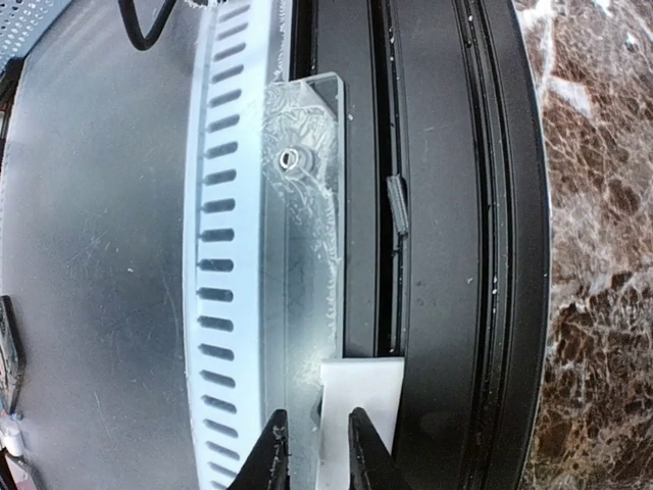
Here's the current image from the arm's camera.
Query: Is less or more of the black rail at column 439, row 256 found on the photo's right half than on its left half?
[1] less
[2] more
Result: [2] more
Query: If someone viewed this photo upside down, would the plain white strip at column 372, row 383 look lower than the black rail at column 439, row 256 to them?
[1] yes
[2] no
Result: [2] no
